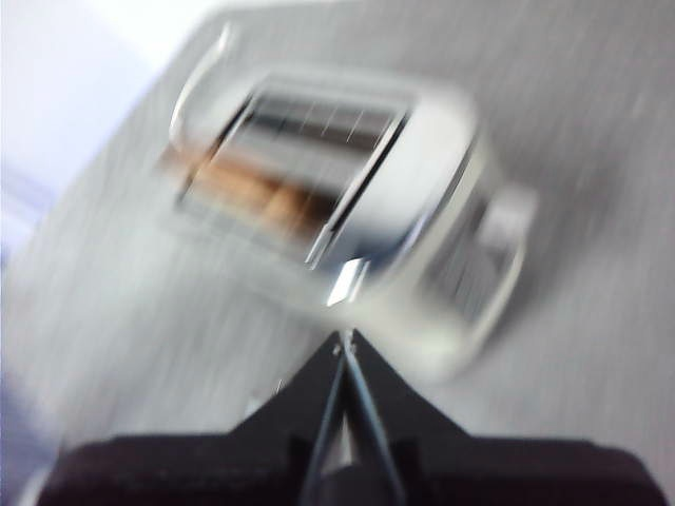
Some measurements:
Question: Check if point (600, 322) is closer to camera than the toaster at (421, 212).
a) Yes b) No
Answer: b

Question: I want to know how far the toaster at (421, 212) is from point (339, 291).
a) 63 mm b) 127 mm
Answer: a

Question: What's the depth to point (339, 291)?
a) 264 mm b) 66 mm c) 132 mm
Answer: a

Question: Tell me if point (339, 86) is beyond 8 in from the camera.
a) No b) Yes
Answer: b

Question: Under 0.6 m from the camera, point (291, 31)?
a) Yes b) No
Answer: b

